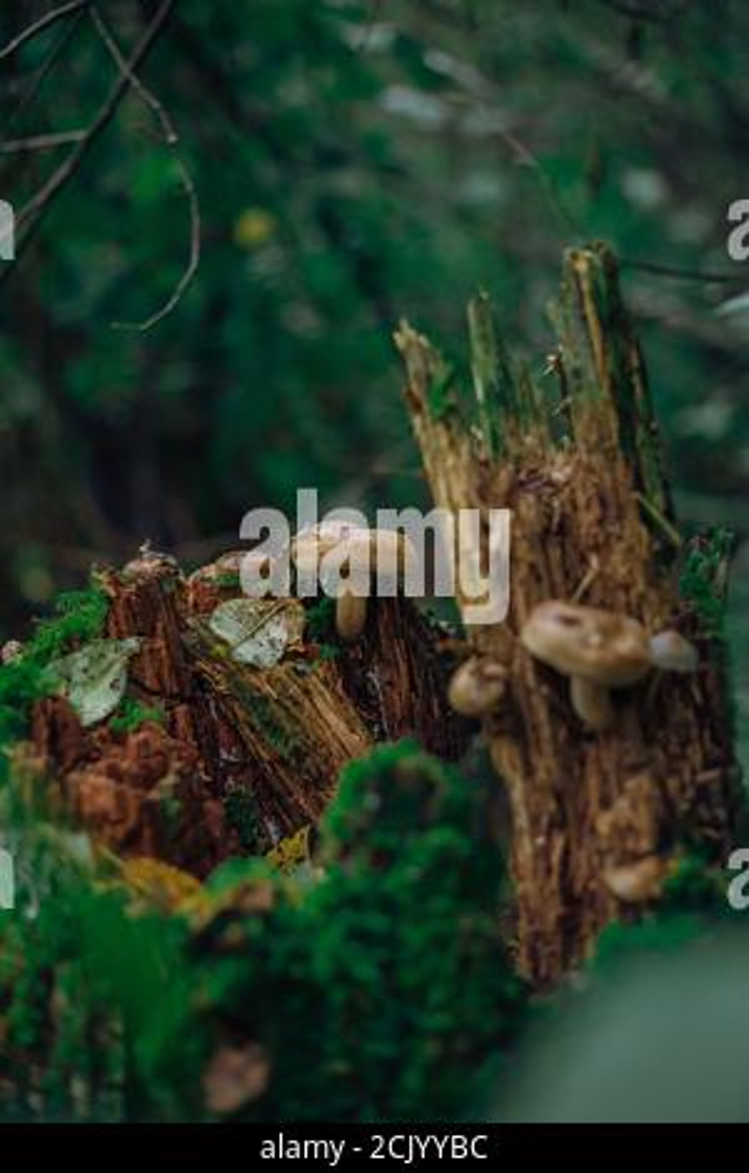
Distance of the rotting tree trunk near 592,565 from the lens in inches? ~42.2 inches
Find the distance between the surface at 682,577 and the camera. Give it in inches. ~43.6 inches
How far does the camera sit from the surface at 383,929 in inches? ~39.5 inches
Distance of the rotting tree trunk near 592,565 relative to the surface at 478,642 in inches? ~2.3 inches
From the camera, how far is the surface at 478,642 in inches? ~42.4 inches
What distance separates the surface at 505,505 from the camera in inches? ~42.5 inches
